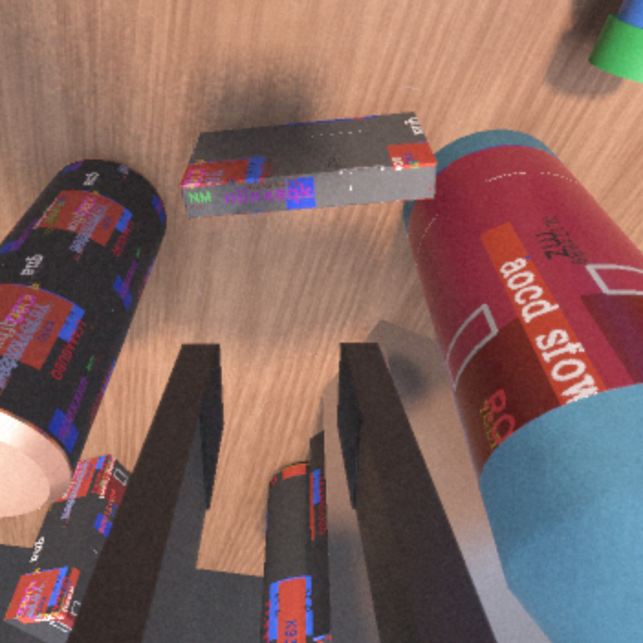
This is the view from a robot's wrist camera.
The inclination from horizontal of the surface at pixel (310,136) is 90°.
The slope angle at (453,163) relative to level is 89°.
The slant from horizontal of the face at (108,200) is 90°.
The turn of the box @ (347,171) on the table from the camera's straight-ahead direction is 88°.
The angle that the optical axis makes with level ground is 47°.
